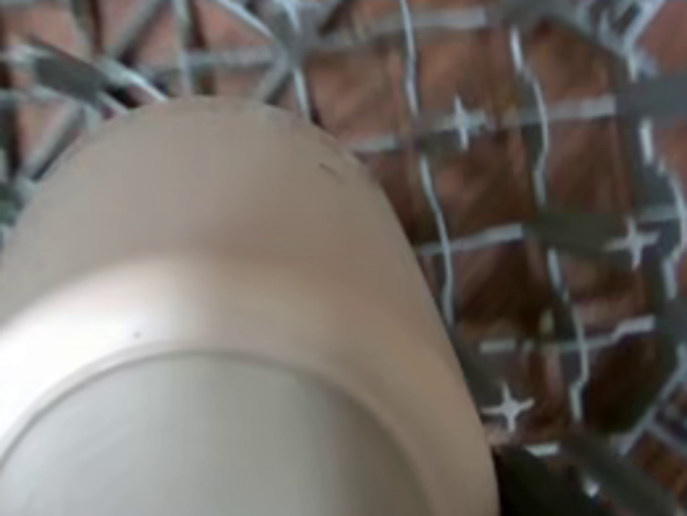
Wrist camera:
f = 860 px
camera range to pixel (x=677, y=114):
11.4 in.
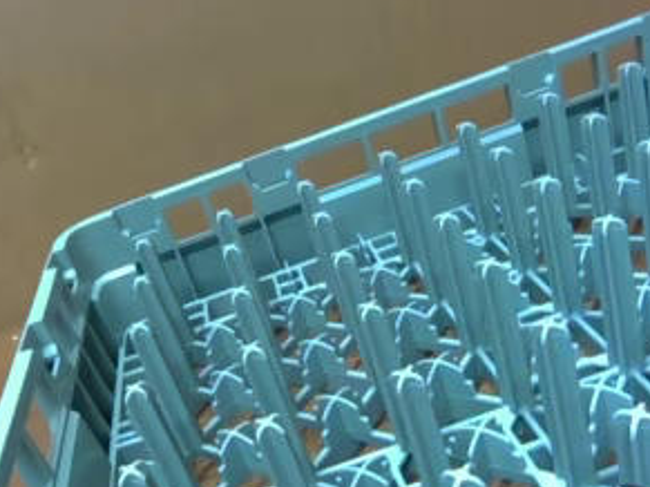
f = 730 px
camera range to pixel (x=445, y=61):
23.7 in.
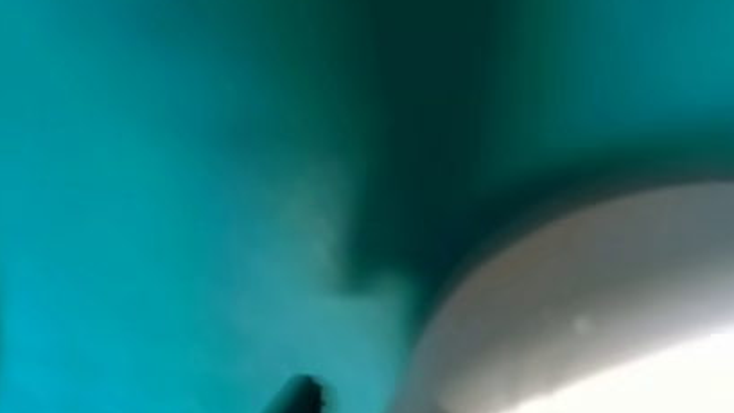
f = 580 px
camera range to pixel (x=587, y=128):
3.6 in.
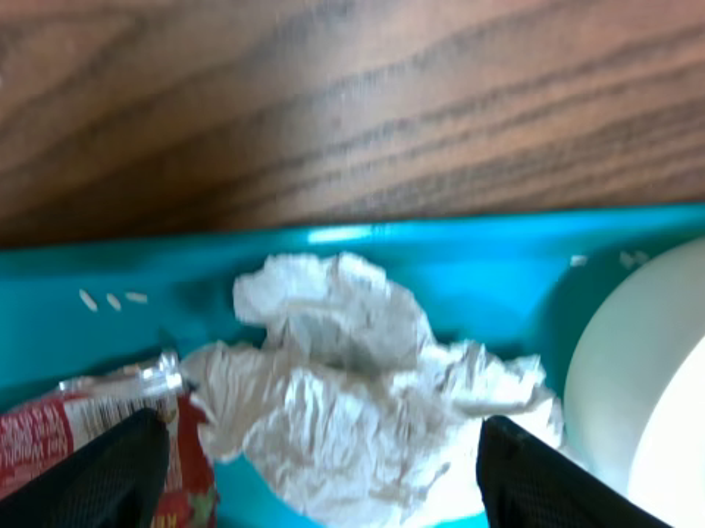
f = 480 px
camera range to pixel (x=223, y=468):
6.1 in.
